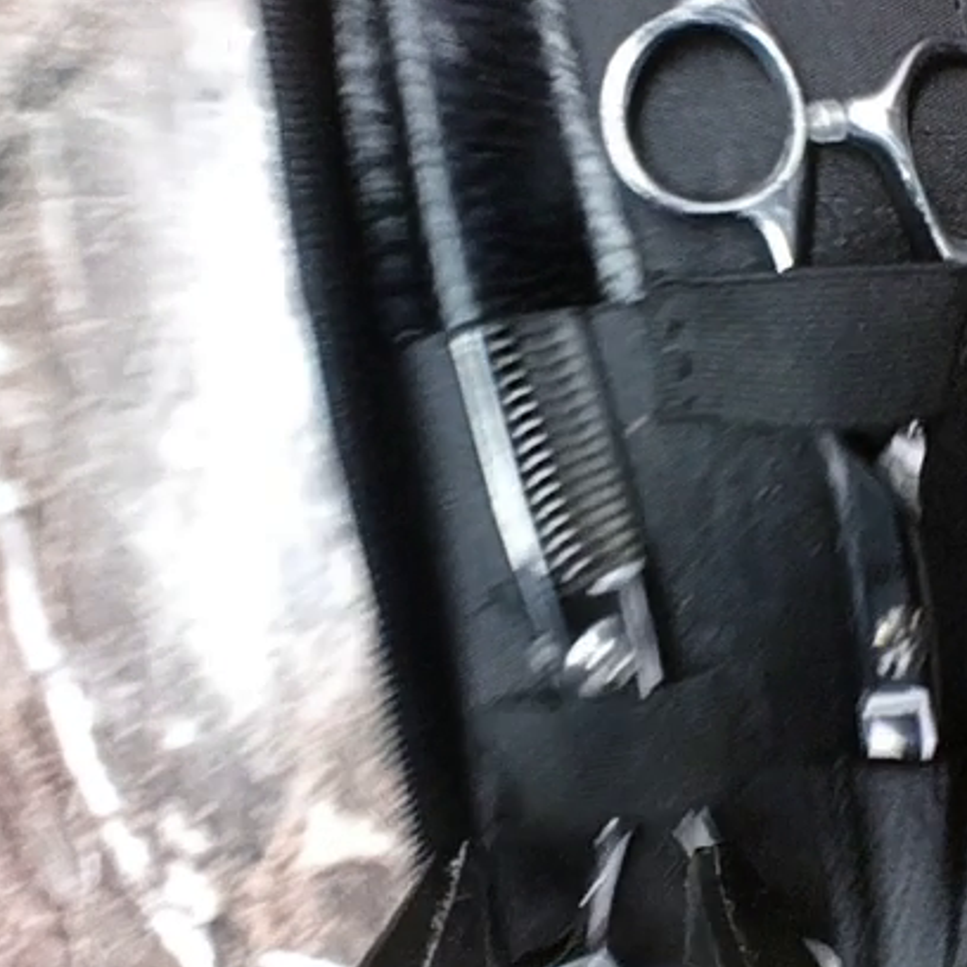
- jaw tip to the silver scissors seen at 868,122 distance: 0.10m
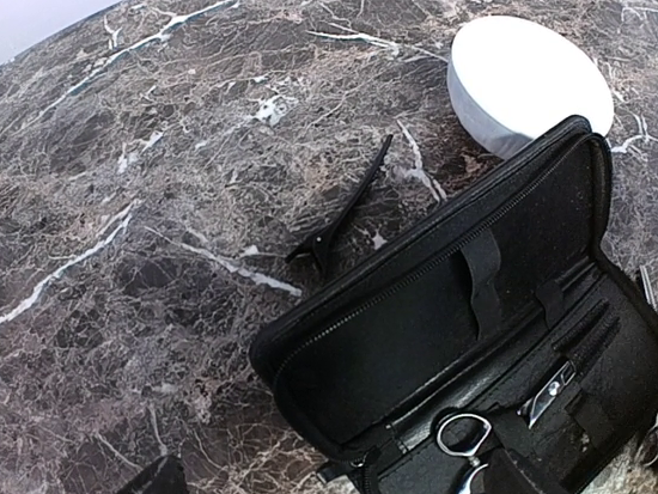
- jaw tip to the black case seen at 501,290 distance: 0.15m
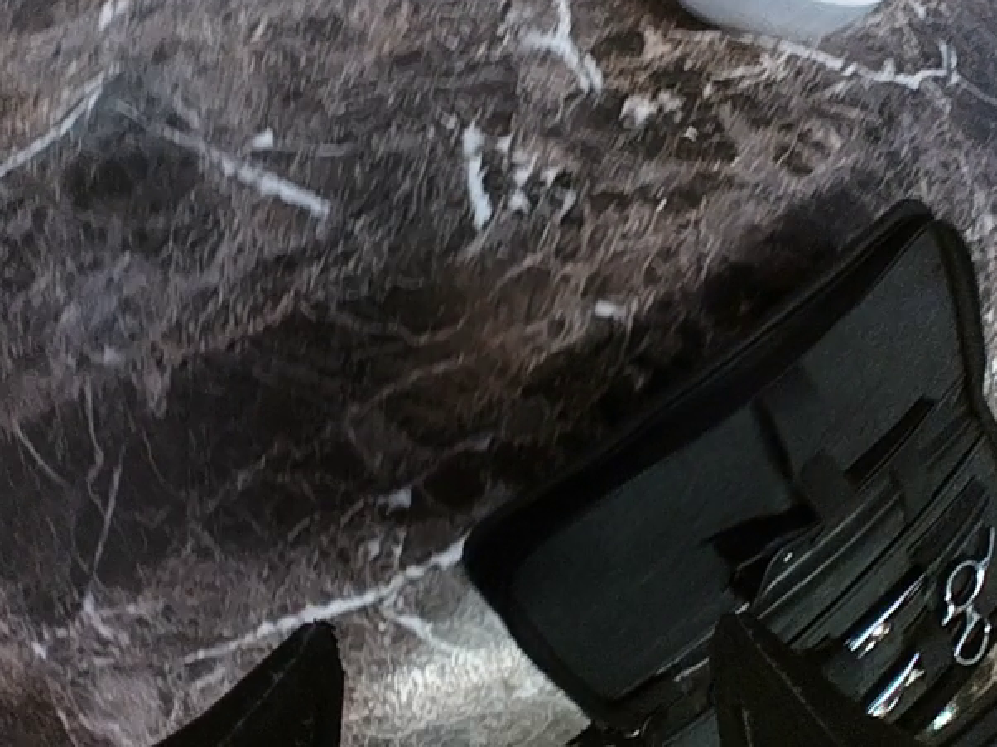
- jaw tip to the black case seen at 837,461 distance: 0.15m
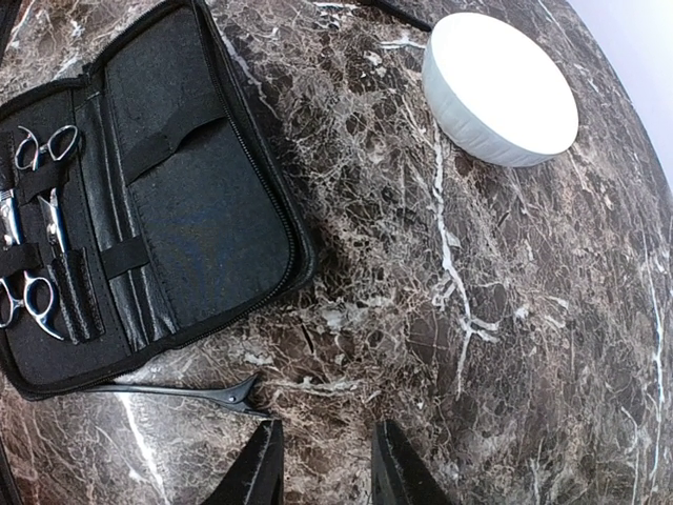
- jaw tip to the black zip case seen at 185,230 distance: 0.14m
